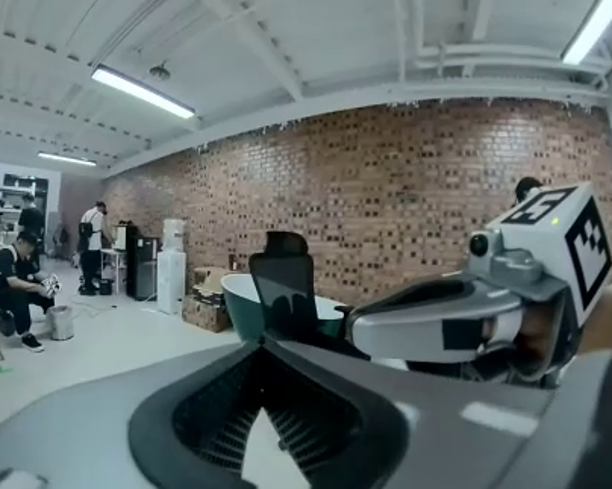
Which is further off, the spot at x=350, y=132 or the spot at x=237, y=102?
The spot at x=237, y=102.
Tell me how far into the scene the spot at x=106, y=315 sits, measured from the camera. No need to be exact. Don't use digits.
Seven feet.
Is the spot at x=237, y=138 less than 20 feet out from the lens? True or false?
True.
Work out whether the spot at x=121, y=179 or the spot at x=81, y=118 is the more distant one.
The spot at x=121, y=179.
How far away from the viewer does the spot at x=355, y=183 sit? No need to be exact. Don't use digits.
Seven feet.
